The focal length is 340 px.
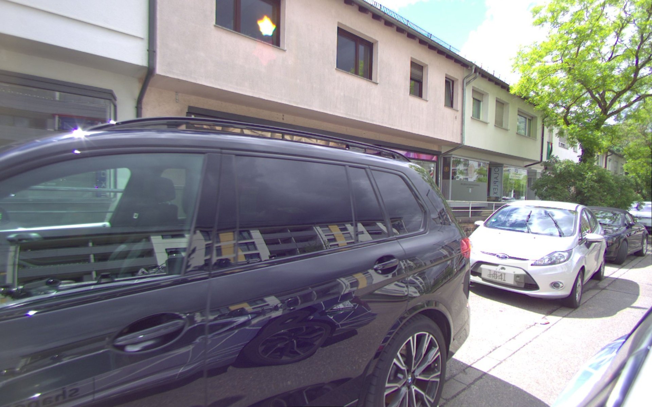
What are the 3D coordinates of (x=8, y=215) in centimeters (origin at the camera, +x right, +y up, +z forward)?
(-115, -5, 123)

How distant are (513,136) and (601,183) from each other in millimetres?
4838

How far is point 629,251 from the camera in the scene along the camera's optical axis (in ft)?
28.0

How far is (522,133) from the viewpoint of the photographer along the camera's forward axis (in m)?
18.4

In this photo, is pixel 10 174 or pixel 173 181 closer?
pixel 10 174

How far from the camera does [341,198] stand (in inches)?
81.3

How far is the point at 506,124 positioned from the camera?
17.3 meters

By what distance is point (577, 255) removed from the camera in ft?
15.4

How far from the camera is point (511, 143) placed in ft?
57.3

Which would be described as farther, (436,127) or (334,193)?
(436,127)

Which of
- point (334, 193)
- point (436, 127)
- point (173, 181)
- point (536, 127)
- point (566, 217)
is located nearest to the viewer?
point (334, 193)

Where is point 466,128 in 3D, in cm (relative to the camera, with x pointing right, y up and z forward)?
(610, 290, 1422)

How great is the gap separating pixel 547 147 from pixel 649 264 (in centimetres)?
1532

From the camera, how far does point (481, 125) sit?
49.7ft

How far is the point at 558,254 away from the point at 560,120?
738 inches

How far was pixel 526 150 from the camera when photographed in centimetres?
1881

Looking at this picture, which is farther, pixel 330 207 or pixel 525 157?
pixel 525 157

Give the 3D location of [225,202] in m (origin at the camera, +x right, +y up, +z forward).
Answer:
(-0.41, -0.01, 1.43)

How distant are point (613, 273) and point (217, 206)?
28.7 feet

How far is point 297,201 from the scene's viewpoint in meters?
1.70

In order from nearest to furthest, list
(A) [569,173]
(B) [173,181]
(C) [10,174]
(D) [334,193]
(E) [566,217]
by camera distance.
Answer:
(C) [10,174] → (D) [334,193] → (B) [173,181] → (E) [566,217] → (A) [569,173]

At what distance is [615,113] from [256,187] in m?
22.8

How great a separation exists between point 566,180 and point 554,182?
0.53 m
